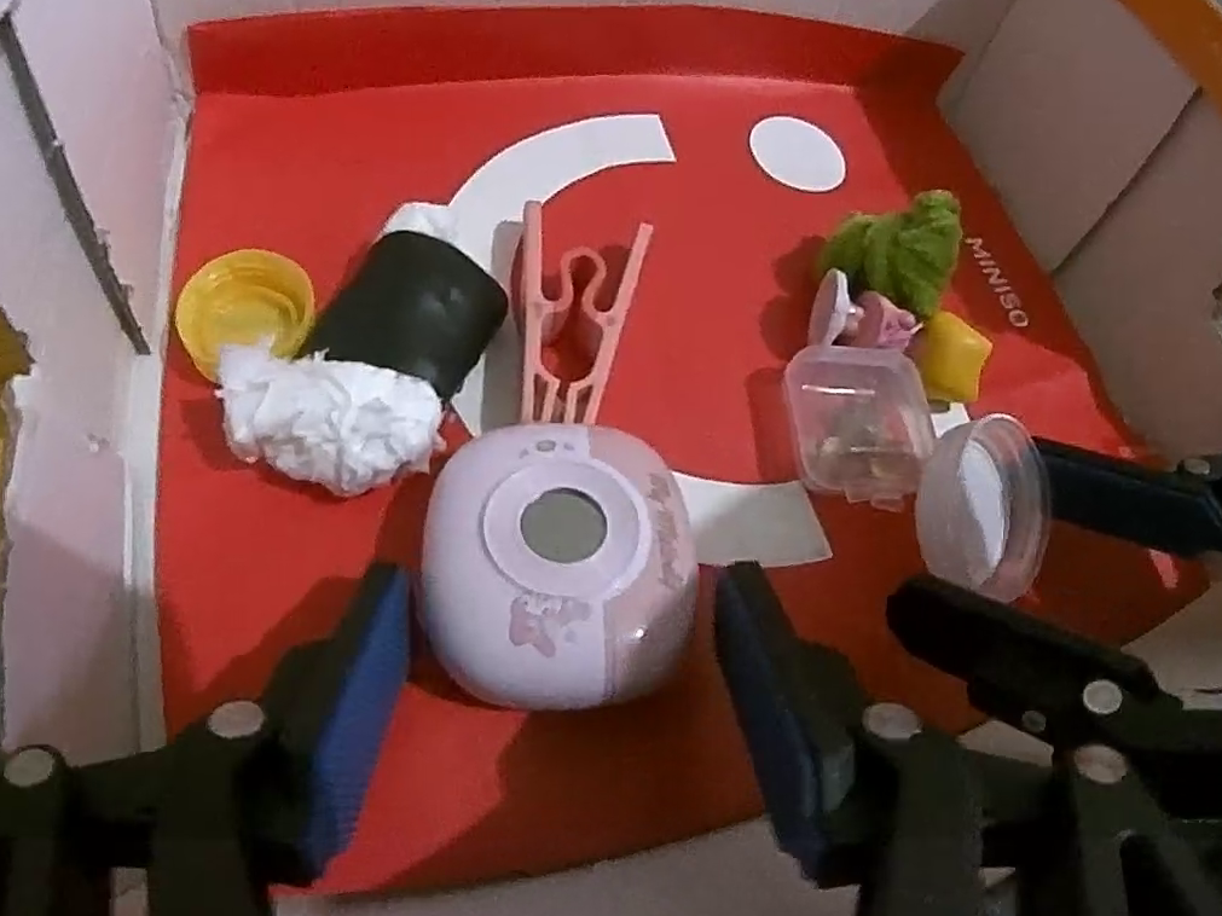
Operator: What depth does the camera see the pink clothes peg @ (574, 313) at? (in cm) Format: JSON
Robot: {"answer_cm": 15.6}
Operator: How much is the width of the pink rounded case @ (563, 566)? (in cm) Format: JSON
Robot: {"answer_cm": 4.2}
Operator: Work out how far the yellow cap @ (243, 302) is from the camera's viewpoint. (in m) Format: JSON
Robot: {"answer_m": 0.145}
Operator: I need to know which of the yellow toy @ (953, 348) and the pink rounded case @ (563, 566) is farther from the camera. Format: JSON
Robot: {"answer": "yellow toy"}
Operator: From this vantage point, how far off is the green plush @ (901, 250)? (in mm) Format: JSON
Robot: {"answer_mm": 165}
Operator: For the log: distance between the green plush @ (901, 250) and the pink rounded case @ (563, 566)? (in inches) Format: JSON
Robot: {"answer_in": 4.6}
